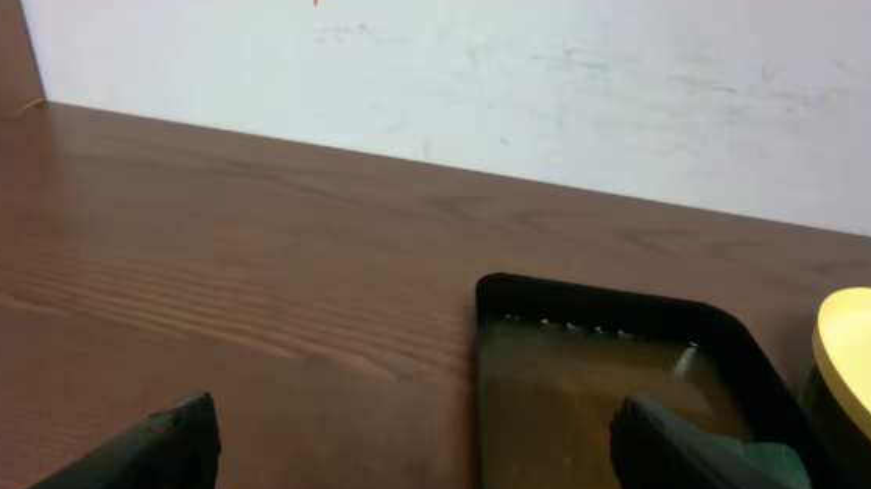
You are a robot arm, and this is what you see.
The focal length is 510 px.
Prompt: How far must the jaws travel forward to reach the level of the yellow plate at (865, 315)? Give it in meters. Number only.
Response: 0.24

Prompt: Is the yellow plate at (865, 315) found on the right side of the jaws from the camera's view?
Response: yes

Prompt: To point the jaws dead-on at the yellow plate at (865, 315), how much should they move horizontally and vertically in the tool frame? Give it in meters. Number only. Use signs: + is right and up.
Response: [0.33, -0.14]

